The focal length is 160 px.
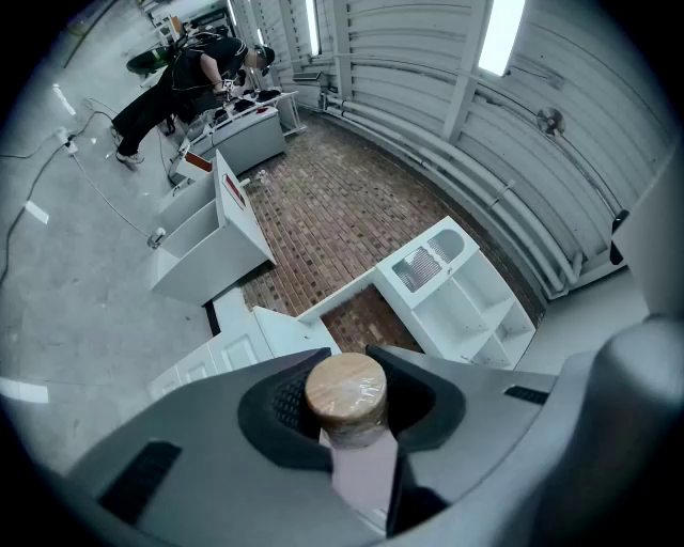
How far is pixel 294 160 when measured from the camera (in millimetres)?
1777

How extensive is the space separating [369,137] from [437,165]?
3.777 ft

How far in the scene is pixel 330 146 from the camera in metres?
1.847

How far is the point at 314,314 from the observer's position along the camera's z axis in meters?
0.910

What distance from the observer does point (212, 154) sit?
50.48 inches

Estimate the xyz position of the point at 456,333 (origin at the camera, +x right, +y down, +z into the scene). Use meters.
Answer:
(0.752, 0.422, 0.910)

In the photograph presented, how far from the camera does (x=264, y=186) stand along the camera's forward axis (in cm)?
164.0

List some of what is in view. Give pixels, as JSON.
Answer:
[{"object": "bottle", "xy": [344, 397]}]

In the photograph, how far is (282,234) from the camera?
1.371m

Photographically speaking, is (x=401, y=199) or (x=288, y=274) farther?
(x=401, y=199)

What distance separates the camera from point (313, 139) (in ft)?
6.434

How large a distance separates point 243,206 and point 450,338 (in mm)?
1774

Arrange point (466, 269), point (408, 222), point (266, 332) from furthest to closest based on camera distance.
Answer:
point (408, 222) → point (466, 269) → point (266, 332)

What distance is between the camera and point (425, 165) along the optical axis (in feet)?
4.667

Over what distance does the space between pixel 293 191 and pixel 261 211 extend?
1.279ft

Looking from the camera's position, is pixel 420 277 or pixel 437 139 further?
pixel 437 139

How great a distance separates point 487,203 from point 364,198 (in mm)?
1125

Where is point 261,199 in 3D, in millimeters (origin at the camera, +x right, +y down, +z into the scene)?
(-903, -783, 1565)
